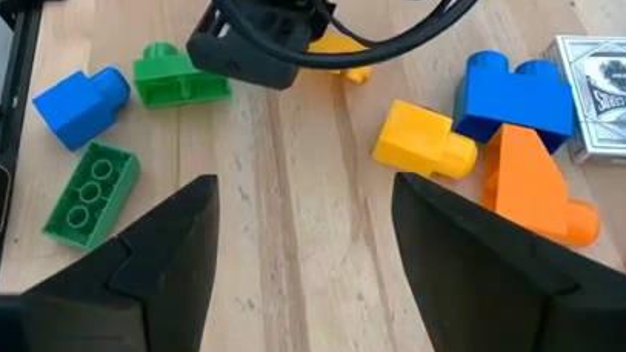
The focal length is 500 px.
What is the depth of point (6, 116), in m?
0.360
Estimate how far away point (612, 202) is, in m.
0.303
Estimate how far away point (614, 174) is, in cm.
31.2
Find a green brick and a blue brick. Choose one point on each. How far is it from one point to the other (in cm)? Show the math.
Green brick: at (105, 176), depth ≈ 31.8 cm
Blue brick: at (77, 105), depth ≈ 32.5 cm
Gap in the image plane ≈ 5.0 cm
Depth gap = 32.5 − 31.8 = 0.7 cm
Straight-line distance = √(gap in the image plane² + depth gap²) = √(5.0² + 0.7²) = 5.0 cm
